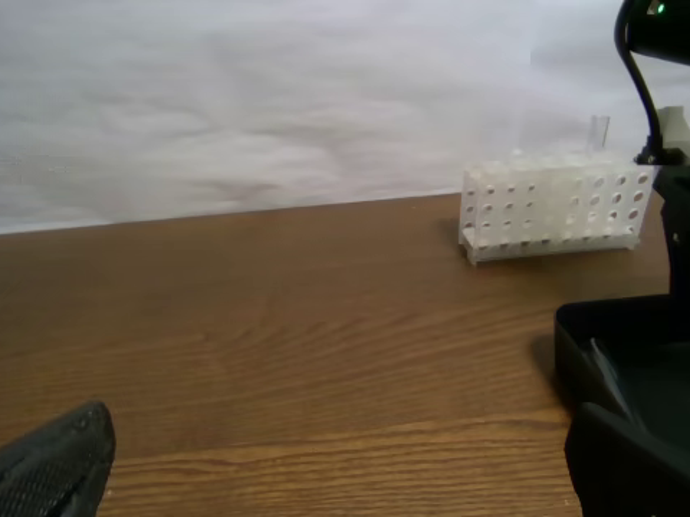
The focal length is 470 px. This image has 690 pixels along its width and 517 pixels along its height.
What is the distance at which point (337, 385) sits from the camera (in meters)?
0.344

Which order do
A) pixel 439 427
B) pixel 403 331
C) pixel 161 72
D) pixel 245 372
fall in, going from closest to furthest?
pixel 439 427, pixel 245 372, pixel 403 331, pixel 161 72

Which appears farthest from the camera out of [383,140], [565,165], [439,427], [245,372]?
[383,140]

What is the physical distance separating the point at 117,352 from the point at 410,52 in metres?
0.455

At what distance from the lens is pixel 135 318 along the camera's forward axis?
1.419 feet

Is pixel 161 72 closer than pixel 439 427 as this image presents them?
No

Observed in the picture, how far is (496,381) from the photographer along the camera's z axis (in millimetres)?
339

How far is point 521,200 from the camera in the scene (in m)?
0.458

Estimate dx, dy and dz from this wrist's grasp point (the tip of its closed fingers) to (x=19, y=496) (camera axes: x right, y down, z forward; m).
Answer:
(-0.050, 0.002, -0.025)

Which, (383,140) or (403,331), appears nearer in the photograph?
(403,331)

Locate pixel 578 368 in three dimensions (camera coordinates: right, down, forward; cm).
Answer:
(15.1, 7.1, 30.3)

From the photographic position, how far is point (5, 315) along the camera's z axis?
17.59 inches

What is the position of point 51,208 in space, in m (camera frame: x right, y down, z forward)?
(-0.390, -0.066, 0.606)

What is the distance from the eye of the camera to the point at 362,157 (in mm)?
615

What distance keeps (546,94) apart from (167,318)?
0.526 metres

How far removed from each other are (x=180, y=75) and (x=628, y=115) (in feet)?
1.892

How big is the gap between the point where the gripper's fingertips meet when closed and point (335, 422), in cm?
23.0

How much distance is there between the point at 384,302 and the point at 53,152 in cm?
45.8

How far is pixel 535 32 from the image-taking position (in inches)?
21.99

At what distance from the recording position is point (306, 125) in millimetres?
587

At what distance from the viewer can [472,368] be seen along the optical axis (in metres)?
0.353

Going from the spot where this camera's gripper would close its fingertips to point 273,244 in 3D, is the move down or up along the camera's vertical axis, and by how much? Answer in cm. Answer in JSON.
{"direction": "up", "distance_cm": 5.2}

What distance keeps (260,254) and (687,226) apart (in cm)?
38.8

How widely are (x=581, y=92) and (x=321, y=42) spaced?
339 millimetres

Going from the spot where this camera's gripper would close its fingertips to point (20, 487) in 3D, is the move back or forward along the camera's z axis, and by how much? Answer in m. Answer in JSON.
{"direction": "back", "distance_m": 0.025}

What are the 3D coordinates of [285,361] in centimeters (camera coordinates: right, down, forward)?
(-4.8, 8.2, 36.9)

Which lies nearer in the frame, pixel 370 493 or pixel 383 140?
pixel 370 493
